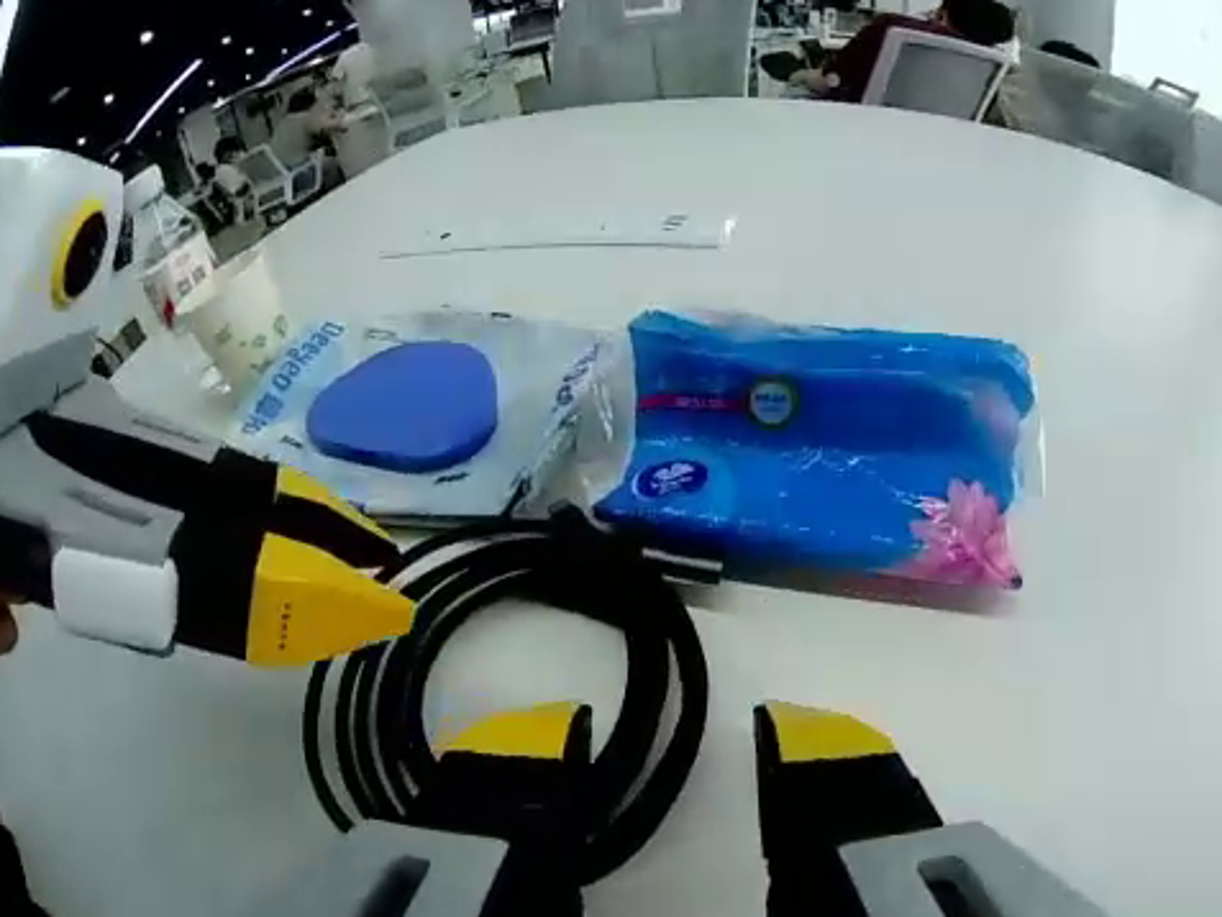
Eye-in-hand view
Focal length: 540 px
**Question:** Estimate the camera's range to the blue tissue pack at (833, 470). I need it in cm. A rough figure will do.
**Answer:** 17 centimeters

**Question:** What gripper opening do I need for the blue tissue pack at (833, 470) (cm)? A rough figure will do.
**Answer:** 8 centimeters

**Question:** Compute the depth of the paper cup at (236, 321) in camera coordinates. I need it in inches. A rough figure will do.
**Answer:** 9 inches

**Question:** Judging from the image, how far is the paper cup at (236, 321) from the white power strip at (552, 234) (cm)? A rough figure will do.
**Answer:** 24 centimeters

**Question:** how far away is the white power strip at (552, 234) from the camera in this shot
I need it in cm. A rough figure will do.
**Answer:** 38 centimeters

